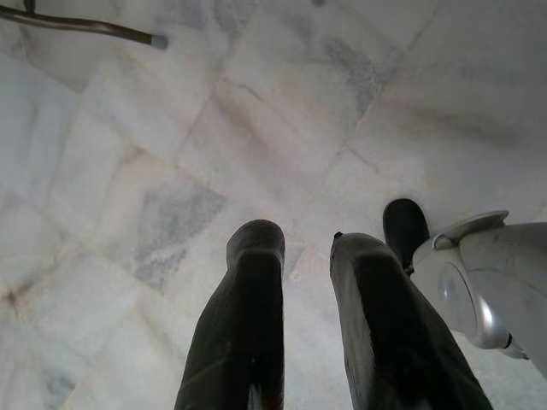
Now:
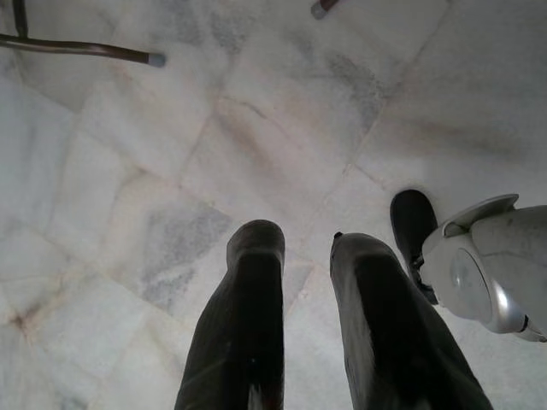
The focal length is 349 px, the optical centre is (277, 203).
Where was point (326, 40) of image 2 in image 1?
[324, 26]
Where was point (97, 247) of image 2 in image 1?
[92, 225]
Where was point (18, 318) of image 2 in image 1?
[11, 295]
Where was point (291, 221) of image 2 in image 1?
[284, 203]
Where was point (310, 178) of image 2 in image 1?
[305, 160]
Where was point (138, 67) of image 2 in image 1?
[141, 48]
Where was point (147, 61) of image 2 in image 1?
[150, 42]
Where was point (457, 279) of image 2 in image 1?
moved
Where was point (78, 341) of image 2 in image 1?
[68, 319]
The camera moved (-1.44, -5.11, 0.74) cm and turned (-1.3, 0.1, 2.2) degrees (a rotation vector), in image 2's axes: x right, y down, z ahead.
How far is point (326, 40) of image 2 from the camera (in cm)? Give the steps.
Same point in image 1: (324, 26)
Lens distortion: small
Without the rotation = (324, 26) rotated by (1.3, -0.1, -2.2) degrees = (317, 14)
Disparity in y = 14 - 40 = -26 px
Pixels from centre = 14 - 203 = -189 px
Depth = (focal length * move down - pixels from centre * move ahead) / disparity = (349 * (-5.11) - (-189) * 0.74) / (-26) = (-1783.39 - (-139.86)) / (-26) = -1643.53 / (-26) = 63.2 cm
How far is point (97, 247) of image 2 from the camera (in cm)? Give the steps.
Same point in image 1: (92, 225)
Lens distortion: small
Without the rotation = (92, 225) rotated by (1.3, -0.1, -2.2) degrees = (92, 224)
Disparity in y = 224 - 247 = -23 px
Pixels from centre = 224 - 203 = 21 px
Depth = (focal length * move down - pixels from centre * move ahead) / disparity = (349 * (-5.11) - 21 * 0.74) / (-23) = (-1783.39 - 15.54) / (-23) = -1798.93 / (-23) = 78.2 cm
